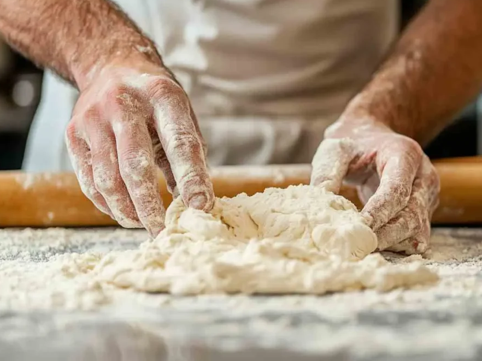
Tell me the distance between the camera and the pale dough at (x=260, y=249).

Approximately 32.9 inches

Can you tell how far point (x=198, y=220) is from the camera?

Approximately 34.6 inches

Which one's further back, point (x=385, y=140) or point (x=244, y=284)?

Point (x=385, y=140)

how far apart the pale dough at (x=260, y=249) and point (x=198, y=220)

Approximately 2.8 inches

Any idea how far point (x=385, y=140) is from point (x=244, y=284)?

Approximately 11.9 inches

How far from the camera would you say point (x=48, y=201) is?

Approximately 46.1 inches

